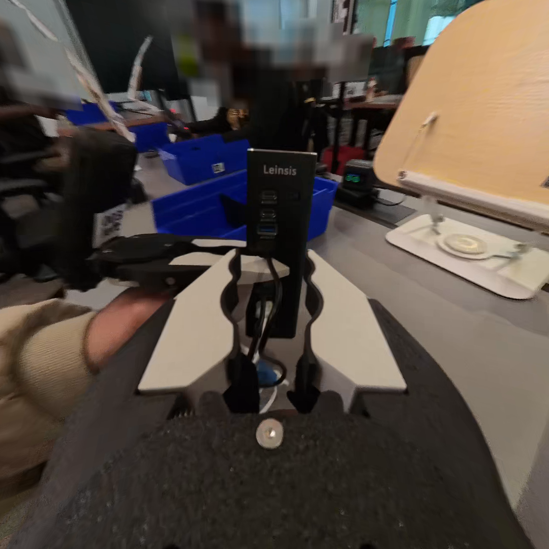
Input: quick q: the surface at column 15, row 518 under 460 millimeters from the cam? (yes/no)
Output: Yes
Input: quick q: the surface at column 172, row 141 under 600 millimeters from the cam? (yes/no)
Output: No
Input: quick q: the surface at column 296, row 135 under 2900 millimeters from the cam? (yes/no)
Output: Yes
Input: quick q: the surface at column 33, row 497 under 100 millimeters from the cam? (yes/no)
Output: No
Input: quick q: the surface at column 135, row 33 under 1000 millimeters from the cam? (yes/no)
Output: No
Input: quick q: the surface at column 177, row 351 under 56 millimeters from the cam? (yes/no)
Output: No
